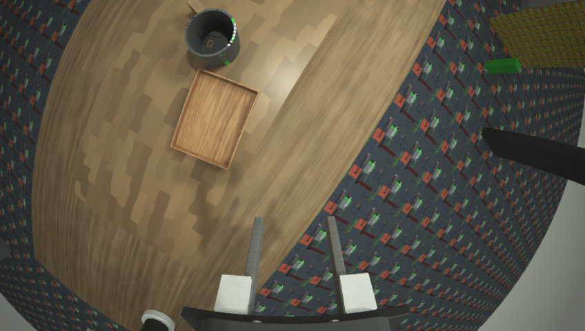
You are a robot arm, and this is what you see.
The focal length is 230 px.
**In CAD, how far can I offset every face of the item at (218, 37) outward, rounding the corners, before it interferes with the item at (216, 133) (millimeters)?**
about 11 millimetres

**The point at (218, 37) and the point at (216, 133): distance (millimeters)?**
about 152 millimetres

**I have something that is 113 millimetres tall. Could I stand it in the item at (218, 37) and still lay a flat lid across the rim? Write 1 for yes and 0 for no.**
0

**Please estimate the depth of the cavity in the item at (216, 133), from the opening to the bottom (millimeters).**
about 18 millimetres

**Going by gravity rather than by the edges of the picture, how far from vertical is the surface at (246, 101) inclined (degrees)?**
about 90 degrees

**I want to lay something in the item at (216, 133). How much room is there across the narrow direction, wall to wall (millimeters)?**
about 96 millimetres

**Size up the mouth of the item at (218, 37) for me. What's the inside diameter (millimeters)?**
about 61 millimetres

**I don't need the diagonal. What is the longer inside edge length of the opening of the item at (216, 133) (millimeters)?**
about 124 millimetres

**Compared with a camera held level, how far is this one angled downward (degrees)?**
about 74 degrees

